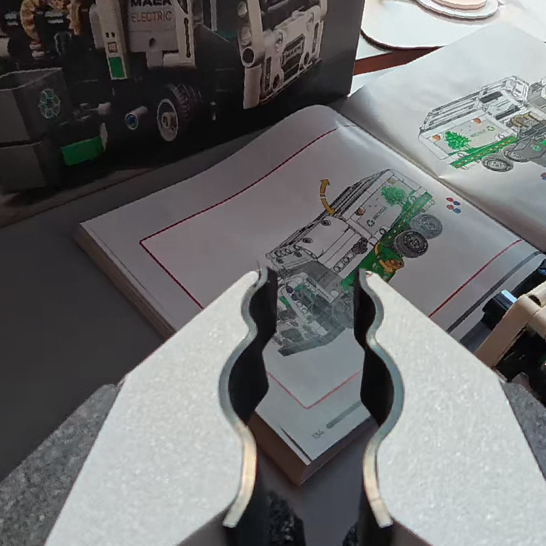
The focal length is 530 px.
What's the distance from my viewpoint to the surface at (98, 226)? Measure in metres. 0.289 metres
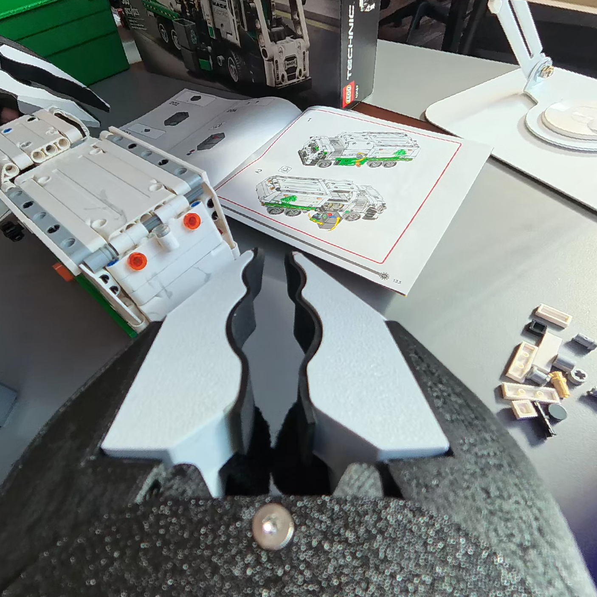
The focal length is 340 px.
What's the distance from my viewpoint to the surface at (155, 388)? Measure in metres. 0.074 metres
